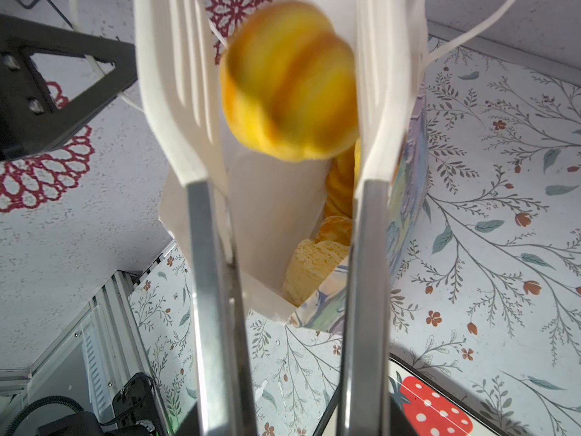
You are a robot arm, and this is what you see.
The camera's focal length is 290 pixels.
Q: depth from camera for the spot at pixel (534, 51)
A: Measured from the camera, the spot at pixel (534, 51) is 16.0 in away.
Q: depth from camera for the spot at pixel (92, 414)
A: Measured from the camera, the spot at pixel (92, 414) is 14.2 in away.
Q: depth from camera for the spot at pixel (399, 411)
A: Measured from the camera, the spot at pixel (399, 411) is 2.5 in away.
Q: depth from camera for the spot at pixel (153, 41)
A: Measured from the camera, the spot at pixel (153, 41) is 2.6 in away.
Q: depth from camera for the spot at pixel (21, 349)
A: Measured from the camera, the spot at pixel (21, 349) is 23.1 in away.
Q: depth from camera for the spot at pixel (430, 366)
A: Measured from the camera, the spot at pixel (430, 366) is 12.5 in away.
